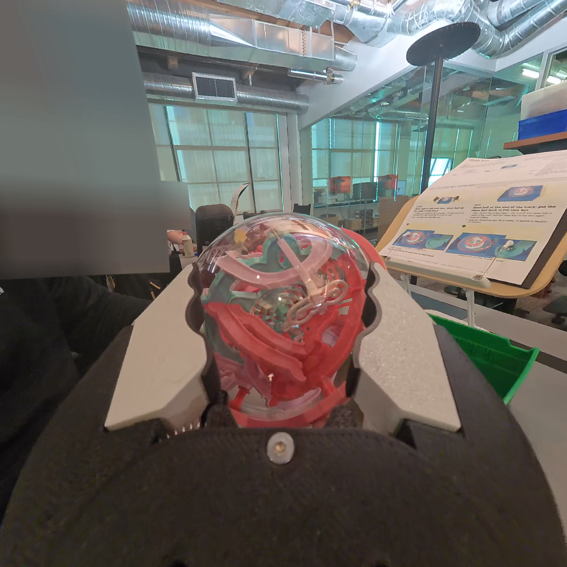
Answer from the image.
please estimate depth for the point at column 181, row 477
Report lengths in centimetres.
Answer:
I'd estimate 4.5 centimetres.
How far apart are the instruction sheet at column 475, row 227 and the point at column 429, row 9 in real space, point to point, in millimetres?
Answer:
roughly 3362 millimetres
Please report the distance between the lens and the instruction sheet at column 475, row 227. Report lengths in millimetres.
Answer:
Somewhere near 492 millimetres.
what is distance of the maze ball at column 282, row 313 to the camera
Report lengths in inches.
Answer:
It's roughly 5.3 inches from the lens.
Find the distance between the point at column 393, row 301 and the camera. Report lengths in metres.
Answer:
Approximately 0.098 metres.
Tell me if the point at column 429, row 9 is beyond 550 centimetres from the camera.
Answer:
No.
